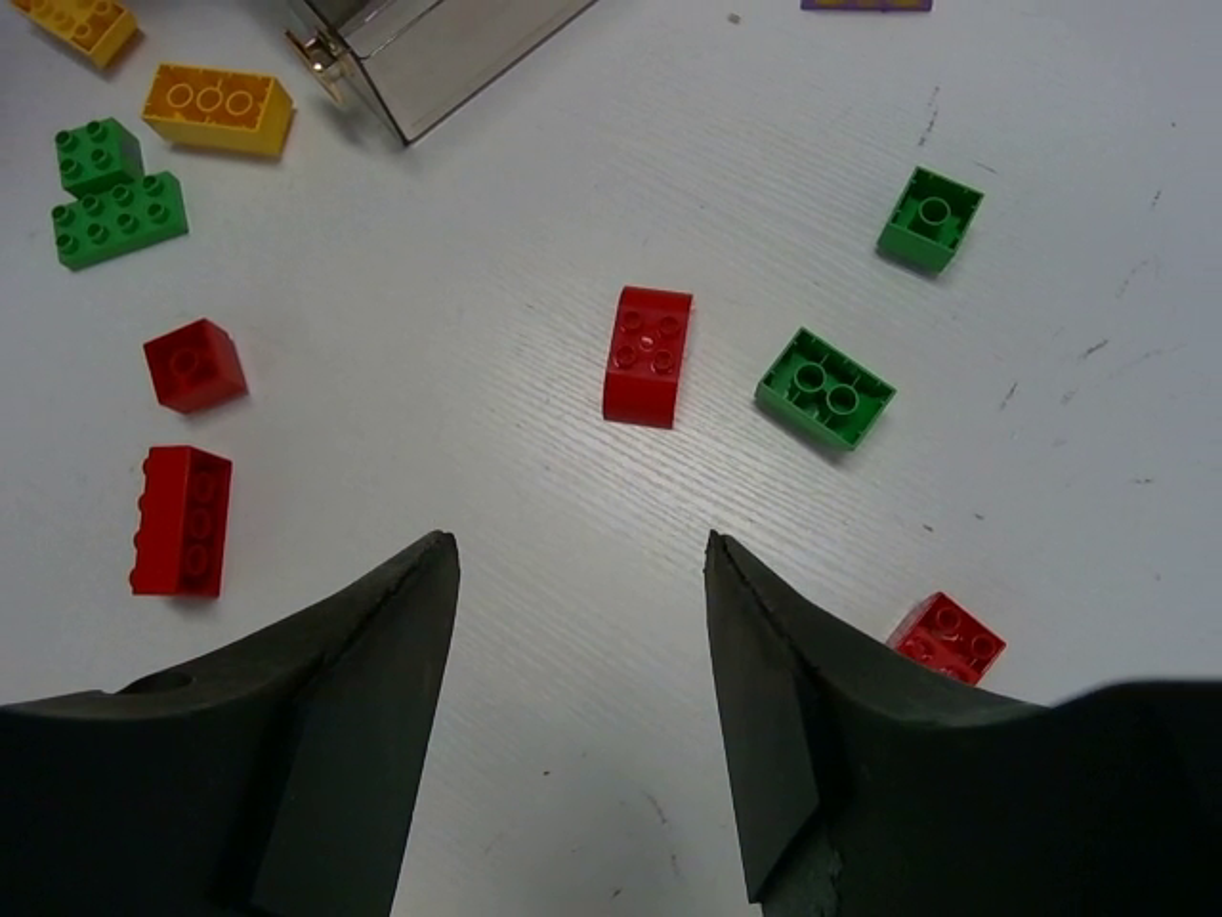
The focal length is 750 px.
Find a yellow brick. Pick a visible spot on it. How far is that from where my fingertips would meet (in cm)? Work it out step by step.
Where the fingertips would meet: pixel (579, 553), depth: about 14.9 cm
Yellow brick: pixel (222, 109), depth: about 36.7 cm
Forward = object depth - fingertip depth = 36.7 - 14.9 = 21.8 cm
Right of the fingertips: about -18.7 cm
Down from the fingertips: about -19.5 cm
Straight-line distance = sqrt(forward^2 + right^2 + down^2) = sqrt(21.8^2 + (-18.7)^2 + (-19.5)^2) = 34.7 cm
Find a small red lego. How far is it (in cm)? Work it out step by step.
Pixel: (652, 319)
Opposite edges: (635, 422), (655, 292)
Apparent size = sqrt((655 - 635)^2 + (422 - 292)^2) = 132 px
Physical size: about 5.8 cm
Distance from the camera = focal length * physical size / apparent size = 750 * 5.8 / 132 = 33.0 cm
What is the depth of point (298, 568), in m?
0.336
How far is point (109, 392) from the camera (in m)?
0.361
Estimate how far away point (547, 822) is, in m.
0.305
